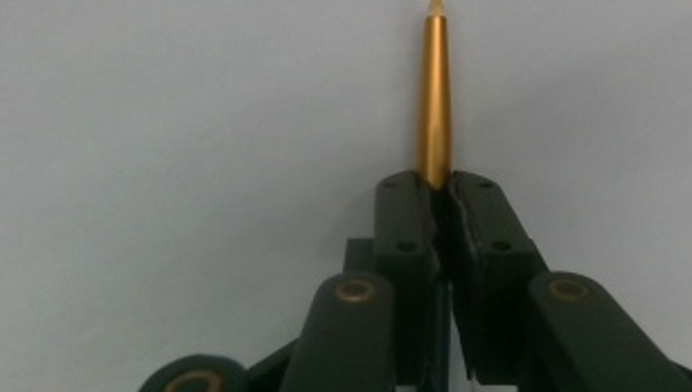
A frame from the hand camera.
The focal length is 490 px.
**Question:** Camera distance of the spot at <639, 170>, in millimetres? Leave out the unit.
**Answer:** 109

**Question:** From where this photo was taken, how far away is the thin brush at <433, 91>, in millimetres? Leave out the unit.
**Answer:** 101

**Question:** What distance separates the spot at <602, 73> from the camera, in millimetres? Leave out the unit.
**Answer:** 105

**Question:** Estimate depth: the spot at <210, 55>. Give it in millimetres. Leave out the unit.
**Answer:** 102

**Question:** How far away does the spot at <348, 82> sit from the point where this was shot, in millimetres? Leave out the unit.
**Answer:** 104

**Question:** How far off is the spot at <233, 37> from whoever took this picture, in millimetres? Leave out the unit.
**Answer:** 102

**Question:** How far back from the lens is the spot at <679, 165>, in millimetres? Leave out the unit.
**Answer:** 109

